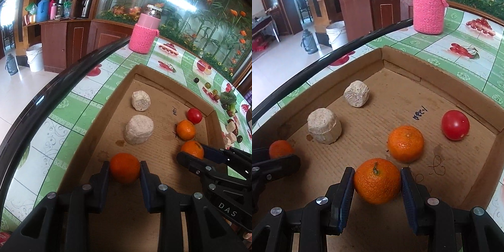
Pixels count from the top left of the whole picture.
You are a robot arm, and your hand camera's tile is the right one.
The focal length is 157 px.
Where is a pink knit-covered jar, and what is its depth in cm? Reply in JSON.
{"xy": [429, 7], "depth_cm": 24.5}
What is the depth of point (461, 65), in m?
0.228
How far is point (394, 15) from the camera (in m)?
1.064
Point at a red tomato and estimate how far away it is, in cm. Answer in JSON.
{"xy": [456, 124], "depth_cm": 13.4}
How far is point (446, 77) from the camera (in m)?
0.162
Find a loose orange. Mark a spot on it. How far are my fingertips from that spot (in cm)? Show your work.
Where the fingertips would meet: at (376, 174), depth ~ 12.9 cm
Loose orange: at (405, 143), depth ~ 12.6 cm
Forward = object depth - fingertip depth = 12.6 - 12.9 = -0.3 cm
Right of the fingertips ~ 2.4 cm
Down from the fingertips ~ -2.6 cm
Distance = sqrt(forward**2 + right**2 + down**2) = sqrt((-0.3)**2 + 2.4**2 + (-2.6)**2) = 3.6 cm
